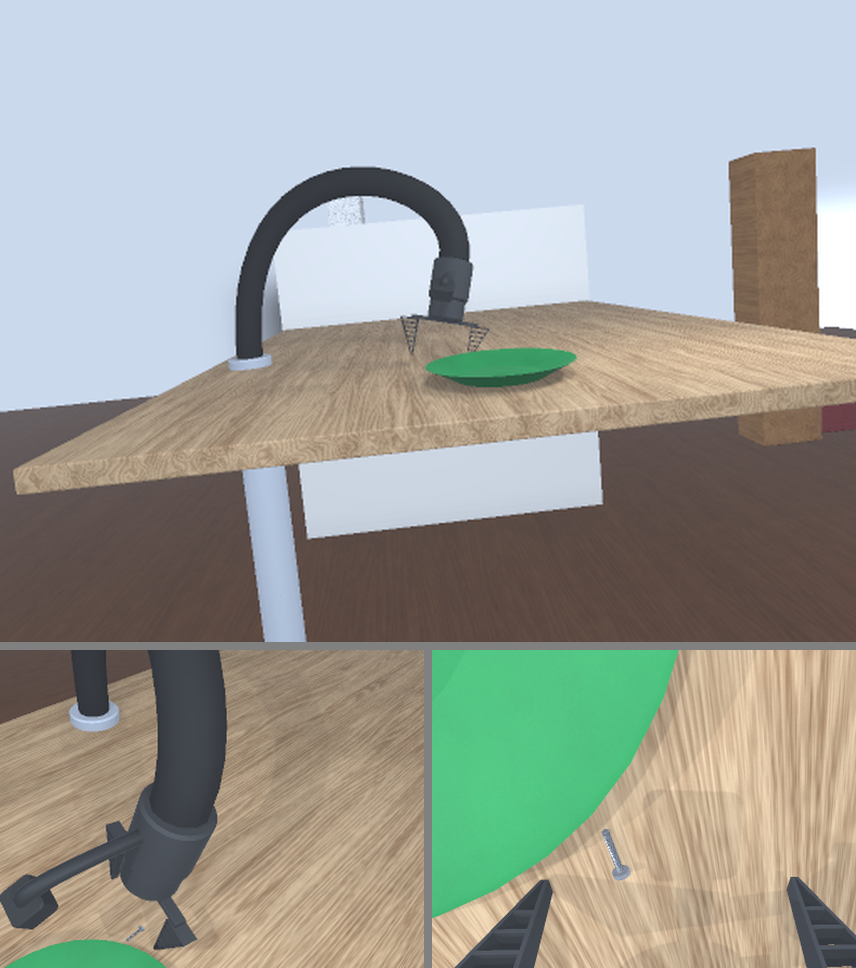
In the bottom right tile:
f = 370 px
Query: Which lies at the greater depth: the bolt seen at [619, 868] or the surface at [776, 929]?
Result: the surface at [776, 929]
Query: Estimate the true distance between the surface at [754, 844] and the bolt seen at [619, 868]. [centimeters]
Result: ~6.2 cm
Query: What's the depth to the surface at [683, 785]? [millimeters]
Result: ~144 mm
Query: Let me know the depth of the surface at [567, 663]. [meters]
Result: ~0.106 m
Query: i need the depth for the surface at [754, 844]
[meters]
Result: ~0.164 m
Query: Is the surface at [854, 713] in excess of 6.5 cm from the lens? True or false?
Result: true
